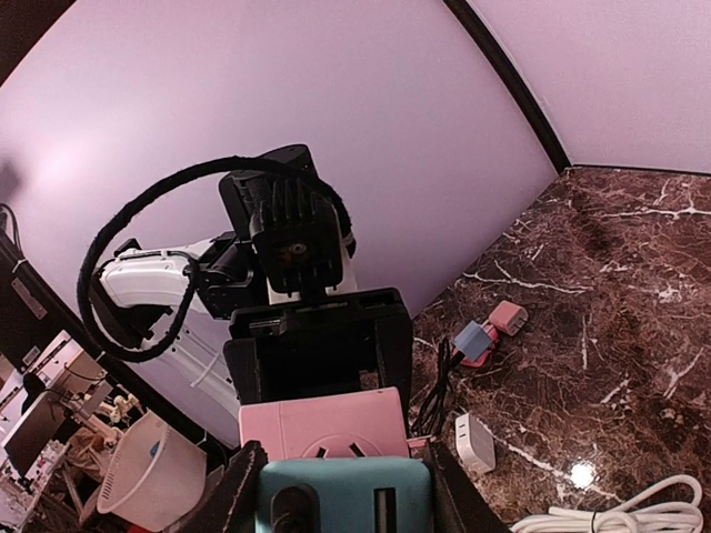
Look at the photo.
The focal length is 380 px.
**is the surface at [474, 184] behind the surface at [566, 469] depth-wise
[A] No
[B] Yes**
B

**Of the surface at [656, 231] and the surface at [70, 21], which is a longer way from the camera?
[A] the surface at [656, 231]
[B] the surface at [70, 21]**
B

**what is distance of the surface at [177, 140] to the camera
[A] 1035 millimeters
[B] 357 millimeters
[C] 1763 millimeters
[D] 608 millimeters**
D

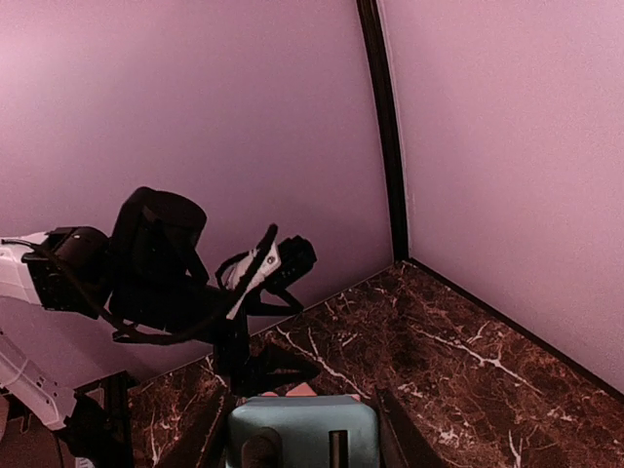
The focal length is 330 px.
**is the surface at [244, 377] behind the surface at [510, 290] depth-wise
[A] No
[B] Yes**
A

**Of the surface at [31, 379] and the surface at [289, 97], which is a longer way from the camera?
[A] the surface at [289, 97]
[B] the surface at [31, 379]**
A

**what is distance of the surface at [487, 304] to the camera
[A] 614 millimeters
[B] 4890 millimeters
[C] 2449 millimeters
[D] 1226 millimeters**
A

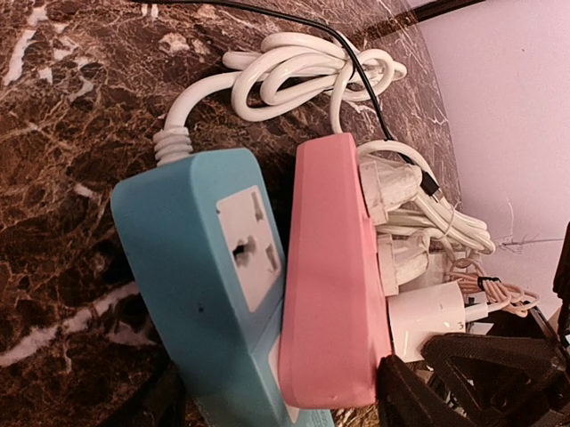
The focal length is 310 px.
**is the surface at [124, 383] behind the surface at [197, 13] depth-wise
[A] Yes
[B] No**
B

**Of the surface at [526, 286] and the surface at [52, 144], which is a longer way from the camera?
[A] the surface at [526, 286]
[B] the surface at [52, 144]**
A

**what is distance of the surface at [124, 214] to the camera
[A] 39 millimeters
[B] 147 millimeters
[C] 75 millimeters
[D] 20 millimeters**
C

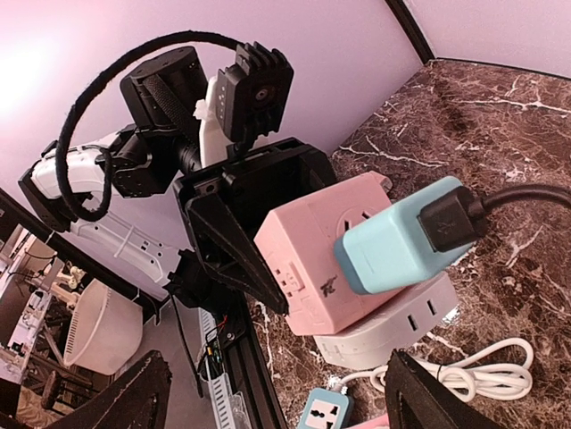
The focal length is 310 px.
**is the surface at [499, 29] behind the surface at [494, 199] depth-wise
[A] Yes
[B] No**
A

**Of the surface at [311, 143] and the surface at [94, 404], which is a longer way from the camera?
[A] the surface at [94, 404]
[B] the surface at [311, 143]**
B

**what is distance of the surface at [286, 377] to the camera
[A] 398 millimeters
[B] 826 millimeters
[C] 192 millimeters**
A

